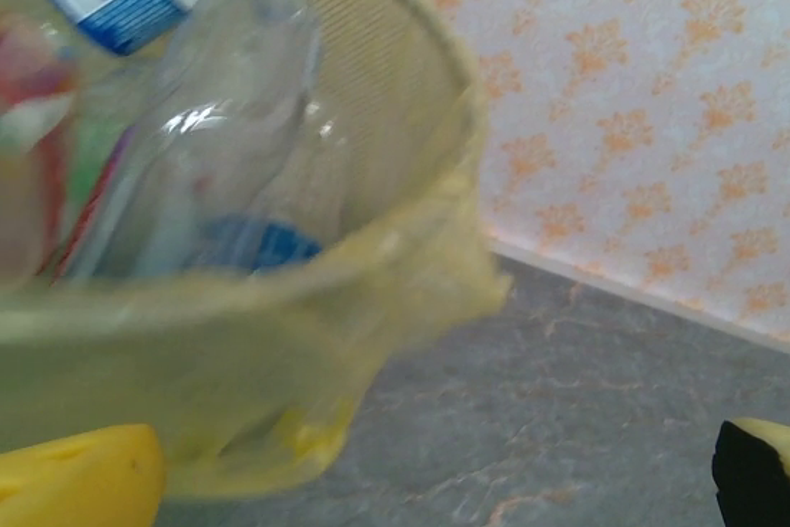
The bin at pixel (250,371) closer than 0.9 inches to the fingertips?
No
